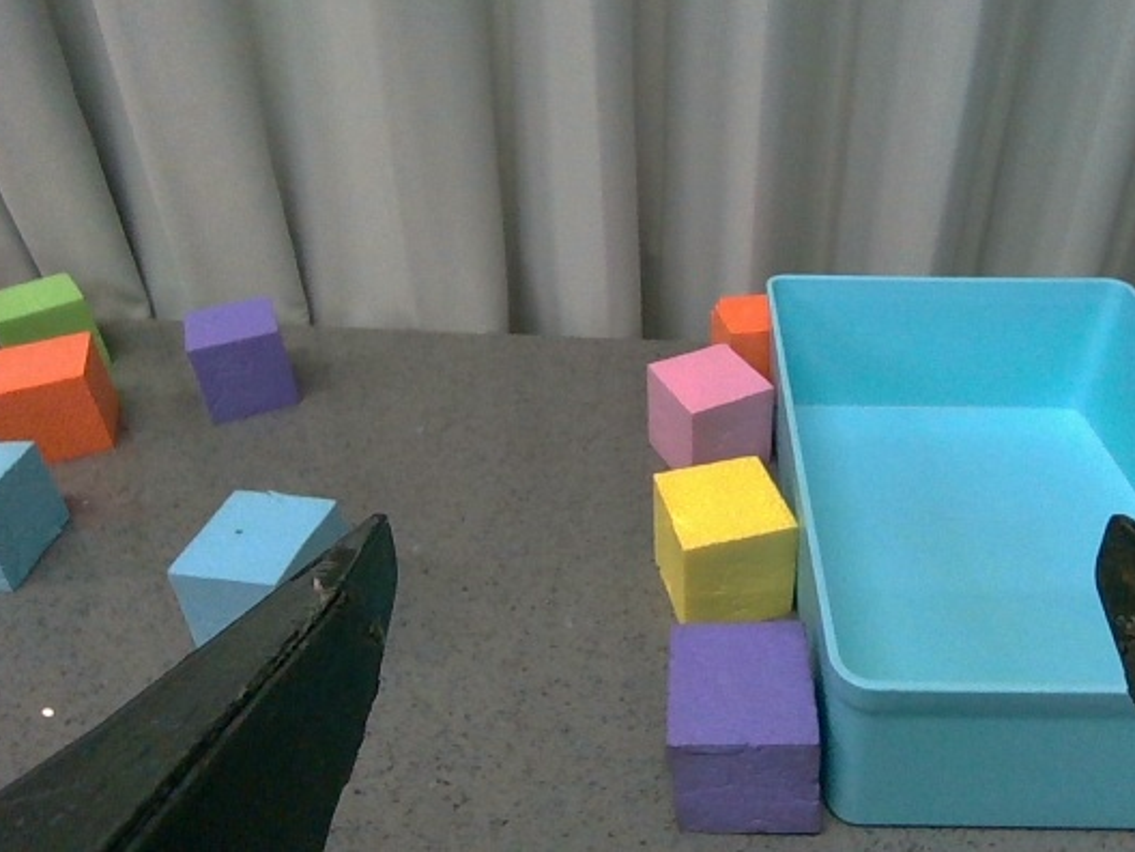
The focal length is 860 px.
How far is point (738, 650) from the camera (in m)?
0.353
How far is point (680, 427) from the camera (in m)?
0.516
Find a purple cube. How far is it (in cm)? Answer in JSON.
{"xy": [740, 689], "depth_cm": 33.8}
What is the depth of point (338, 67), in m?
0.612
